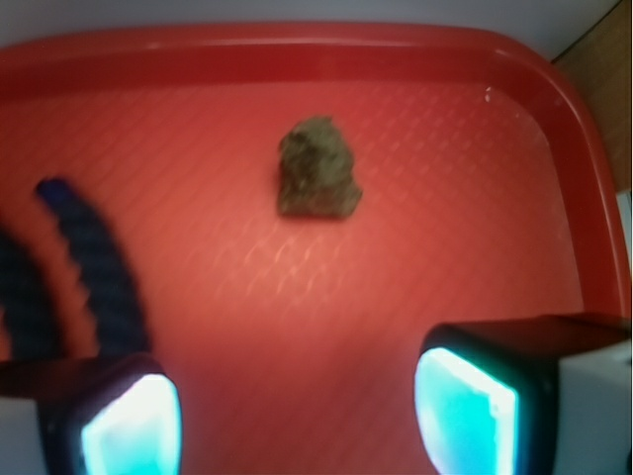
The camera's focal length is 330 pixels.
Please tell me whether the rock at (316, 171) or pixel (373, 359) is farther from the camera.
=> Pixel (373, 359).
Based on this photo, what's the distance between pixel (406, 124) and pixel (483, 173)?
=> 1.6 inches.
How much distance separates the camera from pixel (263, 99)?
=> 5.5 inches.
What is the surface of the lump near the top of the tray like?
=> Rough and uneven
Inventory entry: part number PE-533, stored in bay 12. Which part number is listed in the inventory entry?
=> The part number listed is PE-533.
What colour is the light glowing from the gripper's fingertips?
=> Bright cyan
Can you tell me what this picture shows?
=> A small, rough brownish lump sits on a red tray, with dark ridged objects at the left and two glowing gripper fingers at the bottom.
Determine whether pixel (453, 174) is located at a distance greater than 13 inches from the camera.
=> No.
